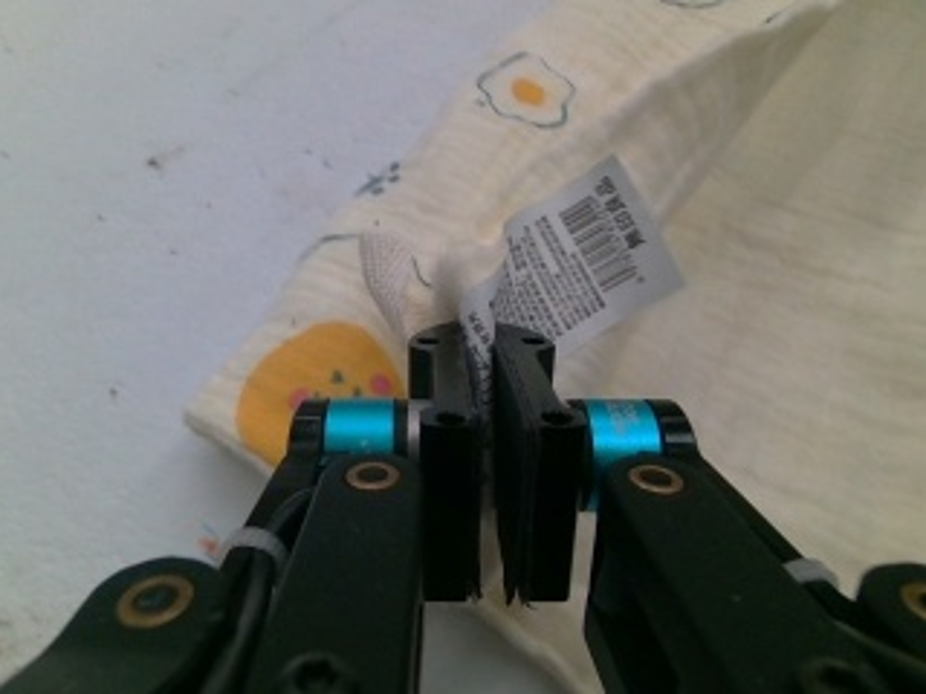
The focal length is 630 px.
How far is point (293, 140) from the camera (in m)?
0.211
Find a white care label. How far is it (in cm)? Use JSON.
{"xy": [591, 267], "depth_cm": 13.4}
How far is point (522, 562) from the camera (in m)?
0.083
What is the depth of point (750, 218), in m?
0.176
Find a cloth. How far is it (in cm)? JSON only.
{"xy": [808, 122], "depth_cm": 19.6}
